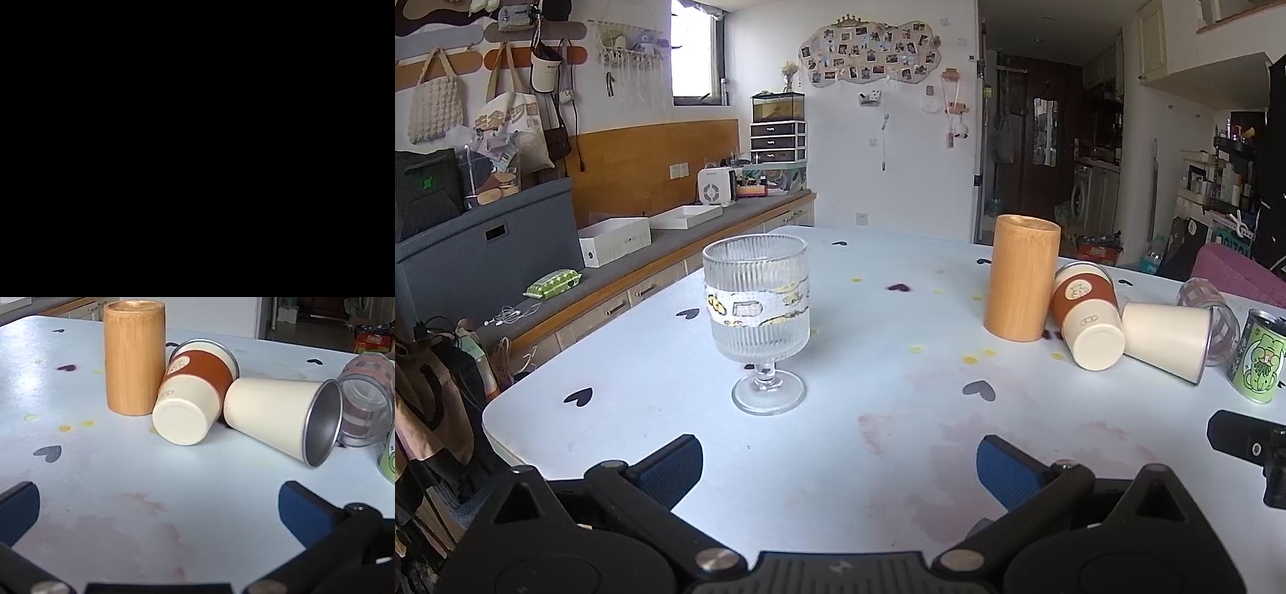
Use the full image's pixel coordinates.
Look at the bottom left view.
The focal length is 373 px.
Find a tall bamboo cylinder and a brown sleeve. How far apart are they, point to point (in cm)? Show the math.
Tall bamboo cylinder: at (135, 358), depth: about 39.9 cm
Brown sleeve: at (206, 368), depth: about 38.6 cm
Difference in the image plane: about 7.7 cm
Depth difference = 39.9 - 38.6 = 1.3 cm
Straight-line distance = sqrt(difference in the image plane^2 + depth difference^2) = sqrt(7.7^2 + 1.3^2) = 7.8 cm
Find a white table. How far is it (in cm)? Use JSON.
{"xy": [104, 495], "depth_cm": 30.1}
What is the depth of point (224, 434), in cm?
39.2
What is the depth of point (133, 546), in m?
0.251
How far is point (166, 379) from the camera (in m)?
0.381
